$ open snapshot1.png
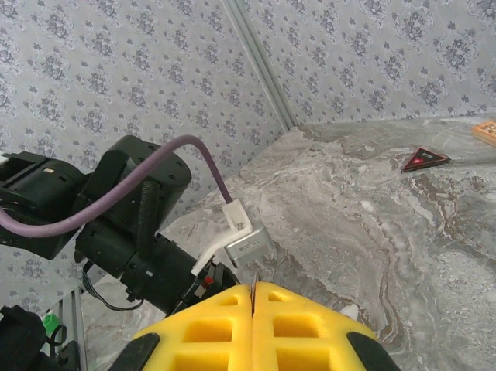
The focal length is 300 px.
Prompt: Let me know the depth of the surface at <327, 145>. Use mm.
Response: 685 mm.

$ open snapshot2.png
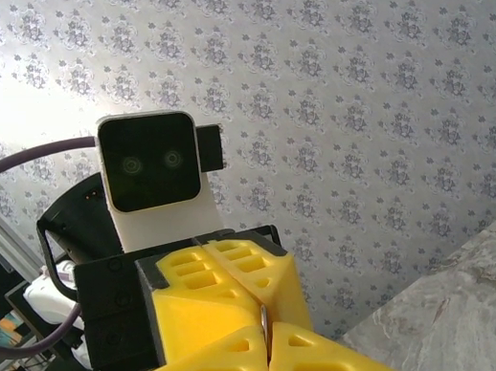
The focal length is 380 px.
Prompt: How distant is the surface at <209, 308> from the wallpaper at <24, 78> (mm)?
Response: 791 mm.

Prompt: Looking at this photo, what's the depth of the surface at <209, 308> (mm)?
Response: 103 mm.

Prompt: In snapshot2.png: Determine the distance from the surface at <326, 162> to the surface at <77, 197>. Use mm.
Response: 528 mm.

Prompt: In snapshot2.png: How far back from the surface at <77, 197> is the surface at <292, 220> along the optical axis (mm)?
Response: 477 mm.

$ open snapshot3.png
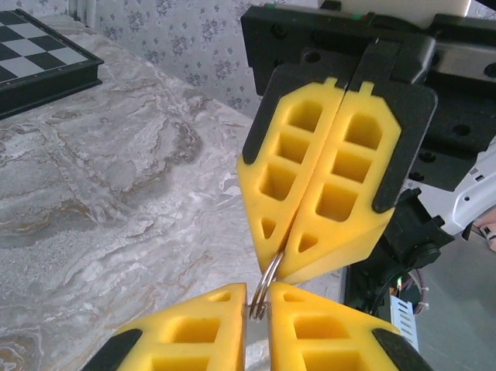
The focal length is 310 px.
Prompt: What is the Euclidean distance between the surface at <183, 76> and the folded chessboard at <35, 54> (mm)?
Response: 337 mm.

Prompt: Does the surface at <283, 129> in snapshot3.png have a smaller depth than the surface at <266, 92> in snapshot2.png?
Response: Yes.

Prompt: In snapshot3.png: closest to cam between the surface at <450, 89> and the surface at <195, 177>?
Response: The surface at <450, 89>.

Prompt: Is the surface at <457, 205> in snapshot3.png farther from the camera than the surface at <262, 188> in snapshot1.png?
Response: No.

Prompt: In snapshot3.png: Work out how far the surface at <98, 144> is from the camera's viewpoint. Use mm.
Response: 441 mm.

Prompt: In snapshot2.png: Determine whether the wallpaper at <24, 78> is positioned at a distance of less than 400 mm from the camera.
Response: No.

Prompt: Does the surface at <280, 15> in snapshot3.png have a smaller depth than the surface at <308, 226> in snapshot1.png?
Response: Yes.

